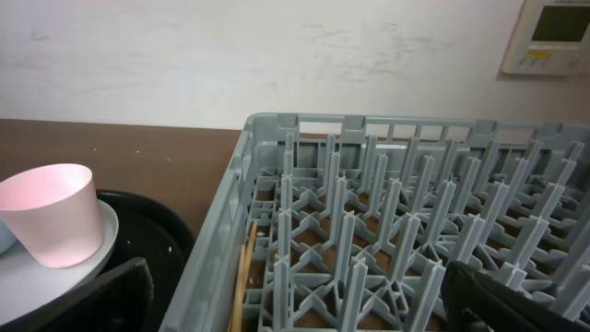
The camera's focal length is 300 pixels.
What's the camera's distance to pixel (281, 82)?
58.2 cm
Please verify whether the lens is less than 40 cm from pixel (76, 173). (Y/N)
Y
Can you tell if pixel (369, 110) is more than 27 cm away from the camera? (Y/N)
Y
